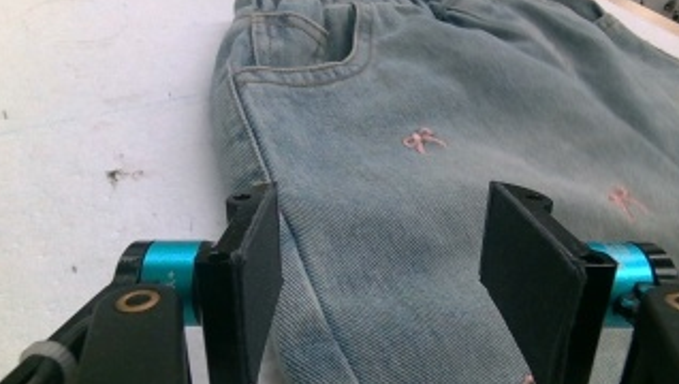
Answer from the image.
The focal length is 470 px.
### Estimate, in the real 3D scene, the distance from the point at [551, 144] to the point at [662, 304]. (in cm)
Straight line: 15.5 centimetres.

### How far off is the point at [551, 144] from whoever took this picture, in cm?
That's 20.9 centimetres.

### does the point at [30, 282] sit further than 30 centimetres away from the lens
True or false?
False

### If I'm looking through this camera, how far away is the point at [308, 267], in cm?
Somewhere near 13.6 centimetres.

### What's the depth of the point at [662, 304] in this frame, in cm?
6.7 centimetres or so.

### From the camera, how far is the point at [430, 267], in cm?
15.1 centimetres or so.

